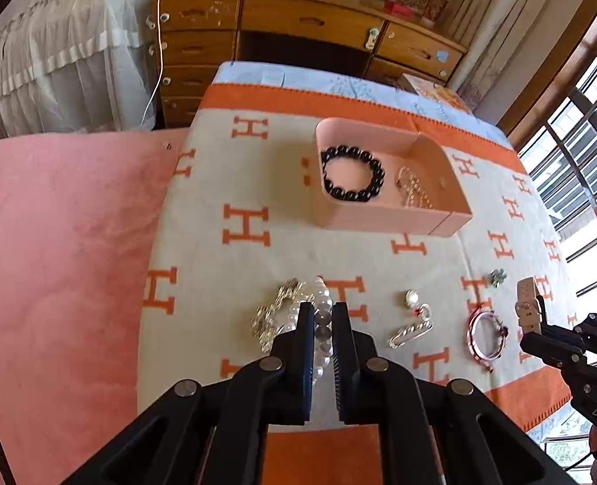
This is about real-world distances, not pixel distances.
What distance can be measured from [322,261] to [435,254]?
13.9cm

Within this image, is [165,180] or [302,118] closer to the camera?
[302,118]

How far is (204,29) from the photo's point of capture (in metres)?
0.717

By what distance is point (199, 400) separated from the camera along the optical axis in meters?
0.065

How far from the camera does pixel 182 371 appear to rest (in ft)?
0.636

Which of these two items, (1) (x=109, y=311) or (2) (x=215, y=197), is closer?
(2) (x=215, y=197)

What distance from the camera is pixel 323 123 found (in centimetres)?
29.4

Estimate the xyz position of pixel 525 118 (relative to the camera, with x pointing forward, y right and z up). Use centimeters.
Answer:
(64.5, 79.5, 44.6)

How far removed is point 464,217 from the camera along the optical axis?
26.3 centimetres

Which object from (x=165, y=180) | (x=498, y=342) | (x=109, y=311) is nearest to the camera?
(x=498, y=342)

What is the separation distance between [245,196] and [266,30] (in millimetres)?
840

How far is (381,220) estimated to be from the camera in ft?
0.877

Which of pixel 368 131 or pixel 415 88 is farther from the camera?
pixel 415 88

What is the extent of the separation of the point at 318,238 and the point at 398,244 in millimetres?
89

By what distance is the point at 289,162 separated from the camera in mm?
314

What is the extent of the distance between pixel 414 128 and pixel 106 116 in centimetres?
123.4

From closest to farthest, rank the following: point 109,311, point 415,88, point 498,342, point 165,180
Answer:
point 498,342 < point 109,311 < point 165,180 < point 415,88

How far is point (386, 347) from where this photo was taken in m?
0.231

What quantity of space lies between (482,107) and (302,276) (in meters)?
1.123

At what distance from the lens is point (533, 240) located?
0.342 m

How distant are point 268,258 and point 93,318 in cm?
29.1

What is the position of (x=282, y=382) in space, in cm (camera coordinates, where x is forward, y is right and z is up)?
(7.6, -0.6, -4.3)

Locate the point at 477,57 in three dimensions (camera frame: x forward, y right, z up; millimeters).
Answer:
(700, 673, 720)
